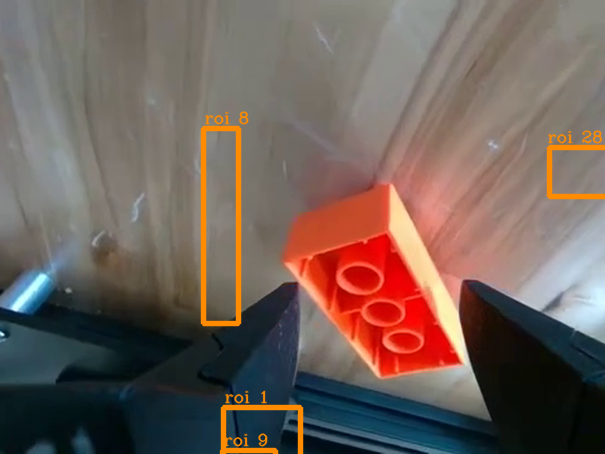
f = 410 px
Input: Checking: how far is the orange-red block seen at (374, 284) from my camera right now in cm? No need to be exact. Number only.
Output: 11
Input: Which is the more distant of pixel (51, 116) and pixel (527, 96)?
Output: pixel (51, 116)
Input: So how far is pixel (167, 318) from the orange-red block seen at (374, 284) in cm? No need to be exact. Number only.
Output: 11
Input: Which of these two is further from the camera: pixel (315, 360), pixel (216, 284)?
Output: pixel (315, 360)
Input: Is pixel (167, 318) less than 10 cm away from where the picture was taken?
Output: Nope.
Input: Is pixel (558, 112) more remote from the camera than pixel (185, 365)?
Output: Yep.
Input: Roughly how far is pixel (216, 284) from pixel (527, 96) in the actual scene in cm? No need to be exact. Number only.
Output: 12
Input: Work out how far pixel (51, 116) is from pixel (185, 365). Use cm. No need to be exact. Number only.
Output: 9
